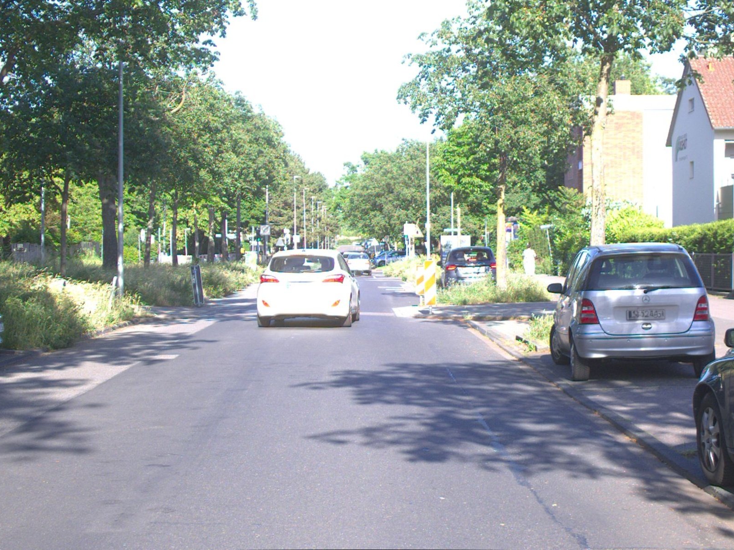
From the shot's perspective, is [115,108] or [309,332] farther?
[115,108]

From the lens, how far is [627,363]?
66.8 feet

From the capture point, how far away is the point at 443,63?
43.4 m

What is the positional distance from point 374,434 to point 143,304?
71.2ft

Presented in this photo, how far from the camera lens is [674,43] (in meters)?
25.4

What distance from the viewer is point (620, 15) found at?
2253cm

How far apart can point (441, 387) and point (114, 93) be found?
2557cm

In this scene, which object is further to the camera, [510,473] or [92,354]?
[92,354]

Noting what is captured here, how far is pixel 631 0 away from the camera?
23.6 meters

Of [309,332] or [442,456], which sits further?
[309,332]

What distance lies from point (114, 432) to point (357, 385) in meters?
4.92

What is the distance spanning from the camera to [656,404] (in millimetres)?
15504

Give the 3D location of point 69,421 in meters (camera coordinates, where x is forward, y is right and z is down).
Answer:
(13.92, -2.63, 1.29)

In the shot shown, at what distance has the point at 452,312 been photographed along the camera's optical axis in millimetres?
35463

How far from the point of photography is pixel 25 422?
13.9 m

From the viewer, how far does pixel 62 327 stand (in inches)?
968

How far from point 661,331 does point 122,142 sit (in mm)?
25165

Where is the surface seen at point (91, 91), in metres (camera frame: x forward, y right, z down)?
(39.88, -6.99, -4.62)

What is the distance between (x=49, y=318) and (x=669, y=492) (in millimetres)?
15683

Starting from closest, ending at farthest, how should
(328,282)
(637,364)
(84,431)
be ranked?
(84,431) → (637,364) → (328,282)

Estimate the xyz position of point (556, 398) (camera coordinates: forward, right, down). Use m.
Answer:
(16.65, 2.01, 1.30)

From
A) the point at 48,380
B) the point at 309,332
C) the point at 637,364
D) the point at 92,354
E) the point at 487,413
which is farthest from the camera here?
the point at 309,332

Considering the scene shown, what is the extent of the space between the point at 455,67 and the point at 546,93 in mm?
2544
